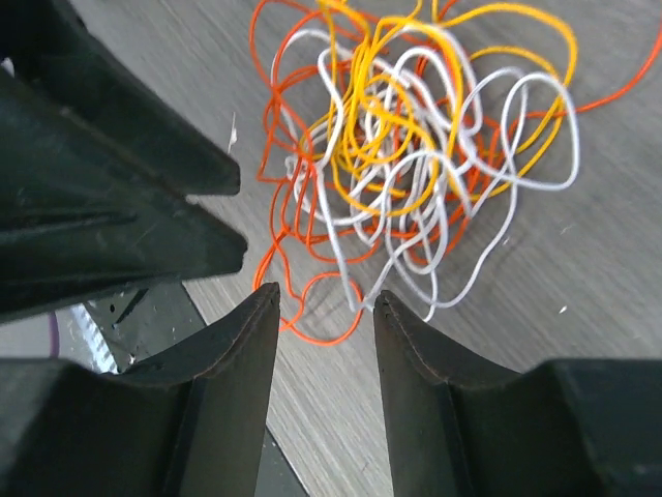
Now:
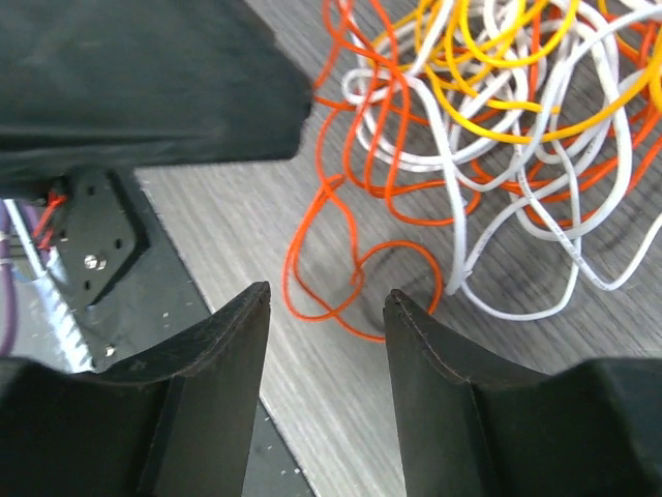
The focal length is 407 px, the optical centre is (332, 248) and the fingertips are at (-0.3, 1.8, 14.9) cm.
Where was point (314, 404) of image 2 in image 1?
[286, 396]
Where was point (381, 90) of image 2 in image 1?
[302, 173]
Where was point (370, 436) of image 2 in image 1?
[332, 428]
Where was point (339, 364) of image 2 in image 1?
[299, 363]
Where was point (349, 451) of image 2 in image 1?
[318, 442]
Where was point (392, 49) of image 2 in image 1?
[308, 144]
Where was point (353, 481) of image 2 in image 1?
[326, 471]
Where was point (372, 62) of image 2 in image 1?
[297, 154]
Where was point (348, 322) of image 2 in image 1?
[301, 331]
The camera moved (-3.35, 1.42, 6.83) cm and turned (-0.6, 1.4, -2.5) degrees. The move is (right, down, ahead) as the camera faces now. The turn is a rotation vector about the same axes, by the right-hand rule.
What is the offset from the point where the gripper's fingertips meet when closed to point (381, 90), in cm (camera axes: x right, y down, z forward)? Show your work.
Match in image 1: (302, 173)
Lens distortion: small
Corrected for the turn = (302, 173) rotated by (0.6, -1.4, 2.5) degrees = (295, 167)
Shift in x = 295 - 381 = -86 px
Pixels from centre = 295 - 332 = -37 px
Depth = (focal length * move right - pixels from centre * move ahead) / shift = (407 * (-3.35) - (-37) * 6.83) / (-86) = (-1363.45 - (-252.71)) / (-86) = -1110.74 / (-86) = 12.9 cm
Right of the camera = (x - centre x) * depth / focal length = (381 - 332) * 12.9 / 407 = 1.6 cm
Down from the camera = (y - centre y) * depth / focal length = (90 - 248) * 12.9 / 407 = -5.0 cm
From the fingertips = (right, down, depth) - fingertips = (1.6, -5.0, 12.9) - (-0.3, 1.8, 14.9) = (1.9, -6.8, -2.0) cm
Would closing now pinch that exact spot? no
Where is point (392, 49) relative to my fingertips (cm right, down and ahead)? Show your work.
Match in image 1: (308, 144)
Lens distortion: small
Corrected for the turn = (308, 144) rotated by (0.6, -1.4, 2.5) degrees = (303, 138)
Shift in x = 303 - 392 = -89 px
Pixels from centre = 303 - 332 = -29 px
Depth = (focal length * move right - pixels from centre * move ahead) / shift = (407 * (-3.35) - (-29) * 6.83) / (-89) = (-1363.45 - (-198.07)) / (-89) = -1165.38 / (-89) = 13.1 cm
Right of the camera = (x - centre x) * depth / focal length = (392 - 332) * 13.1 / 407 = 1.9 cm
Down from the camera = (y - centre y) * depth / focal length = (49 - 248) * 13.1 / 407 = -6.4 cm
From the fingertips = (right, down, depth) - fingertips = (1.9, -6.4, 13.1) - (-0.3, 1.8, 14.9) = (2.2, -8.2, -1.8) cm
Would closing now pinch that exact spot? no
